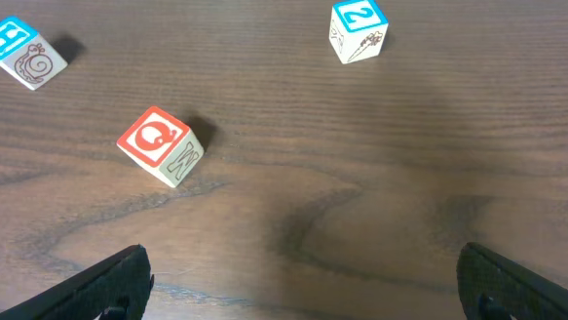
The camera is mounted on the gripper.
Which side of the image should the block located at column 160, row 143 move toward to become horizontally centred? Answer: right
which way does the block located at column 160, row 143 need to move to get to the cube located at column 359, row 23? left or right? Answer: right
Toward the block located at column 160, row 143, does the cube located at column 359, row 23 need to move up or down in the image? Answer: down
